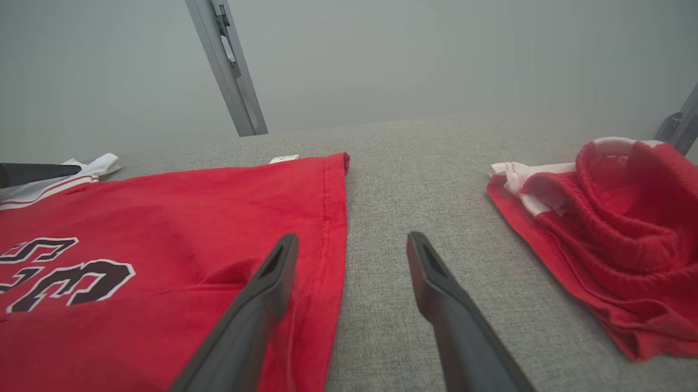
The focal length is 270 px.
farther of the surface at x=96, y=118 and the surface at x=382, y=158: the surface at x=96, y=118
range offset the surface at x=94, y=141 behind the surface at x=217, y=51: 115 mm
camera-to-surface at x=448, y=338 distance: 68 mm
